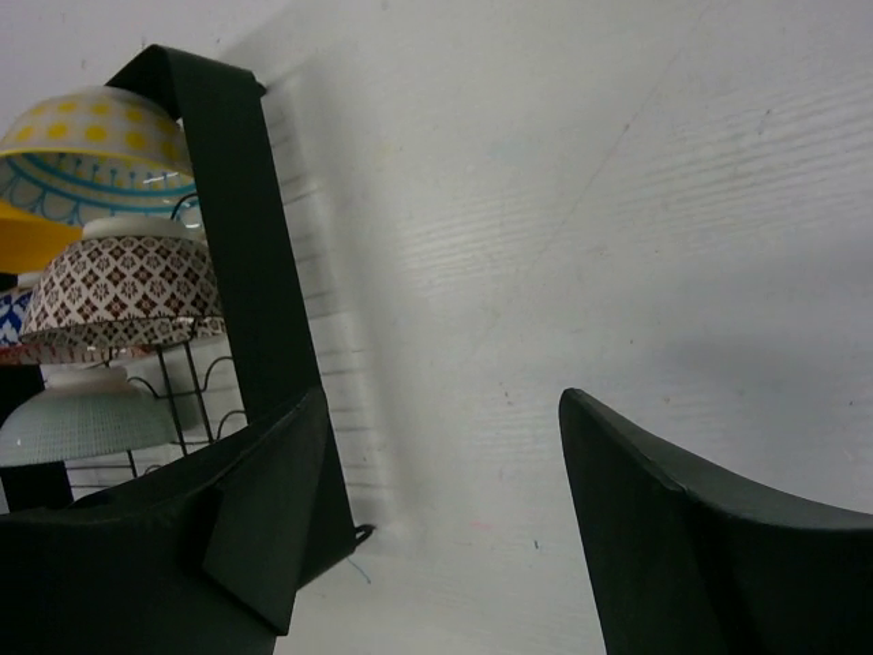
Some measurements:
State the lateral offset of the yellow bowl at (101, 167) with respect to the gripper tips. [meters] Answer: Roughly 0.216 metres to the left for the yellow bowl at (101, 167).
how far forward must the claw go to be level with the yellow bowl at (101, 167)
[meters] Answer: 0.212 metres along the approach axis.
